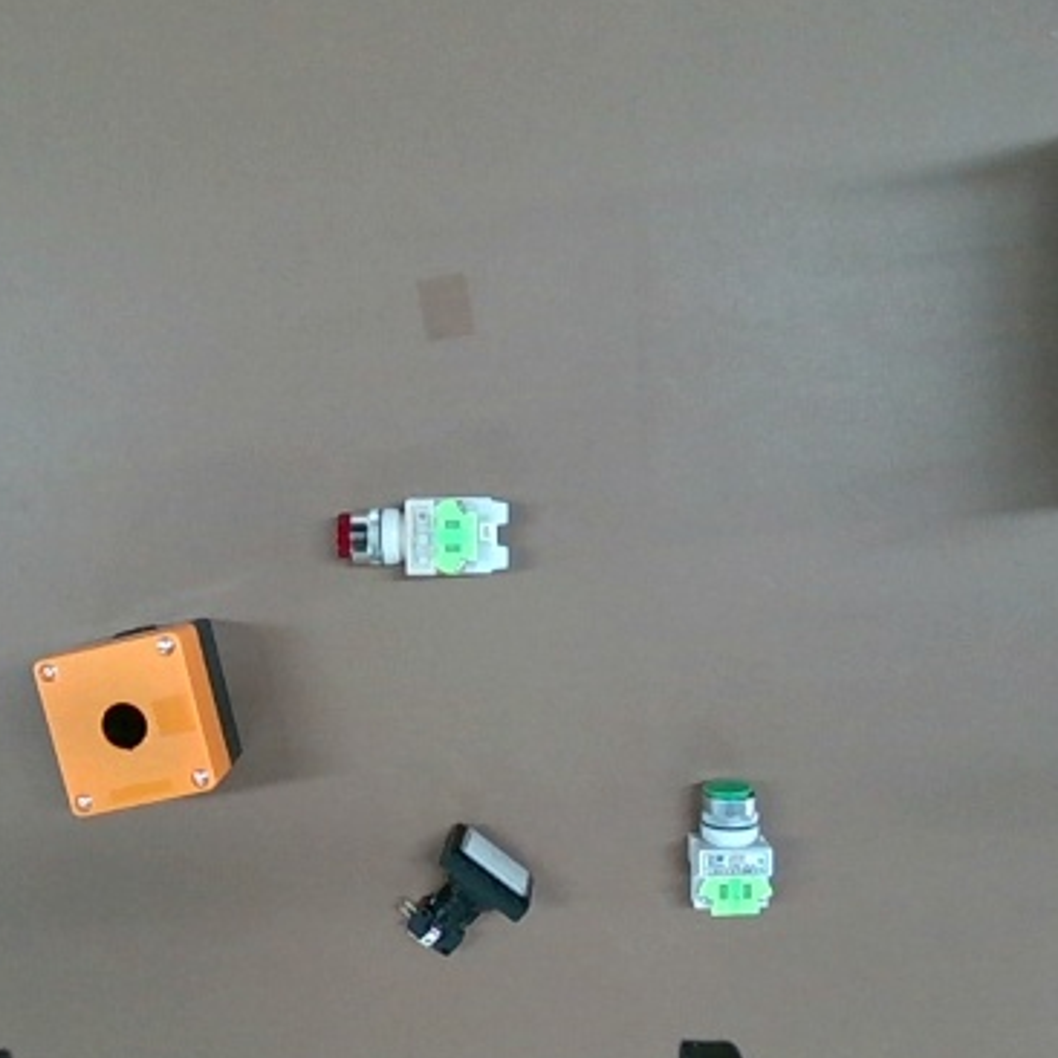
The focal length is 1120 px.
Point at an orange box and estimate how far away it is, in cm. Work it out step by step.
Position in the image: (137, 703)
Opposite edges: (52, 739), (226, 697)
Span in pixels = √((226 − 52)² + (739 − 697)²) = 179 px
Physical span ≈ 8.3 cm
Depth = focal length × physical span ÷ span in pixels = 1120 × 8.3 ÷ 179 = 51.9 cm
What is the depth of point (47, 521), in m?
0.57
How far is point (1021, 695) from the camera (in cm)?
56.2
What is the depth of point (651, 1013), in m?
0.59
